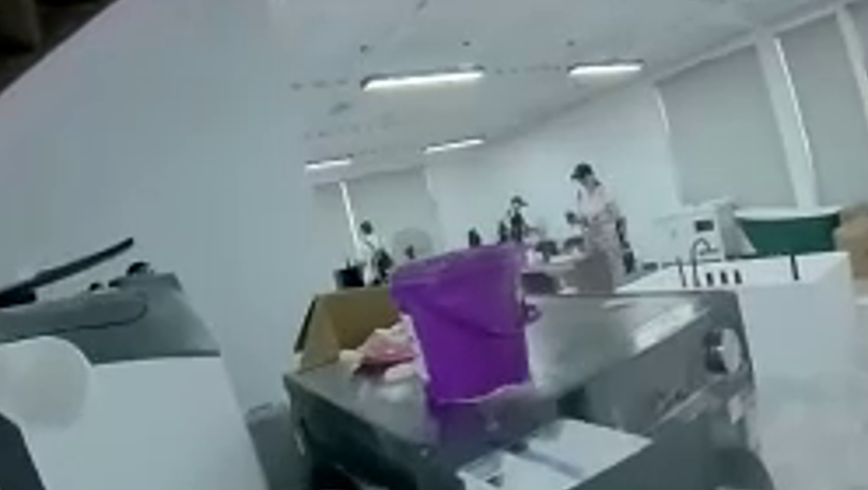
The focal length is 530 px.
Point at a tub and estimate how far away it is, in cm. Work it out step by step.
Location: (463, 320)
Endpoints: (417, 340), (523, 305)
Apparent size = sqrt((523 - 417)^2 + (340 - 305)^2) = 112 px
Real size ≈ 13.1 cm
Depth = focal length * real size / apparent size = 530 * 13.1 / 112 = 62.0 cm
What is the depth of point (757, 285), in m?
2.559
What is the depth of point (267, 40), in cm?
204.2
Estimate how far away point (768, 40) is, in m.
4.267
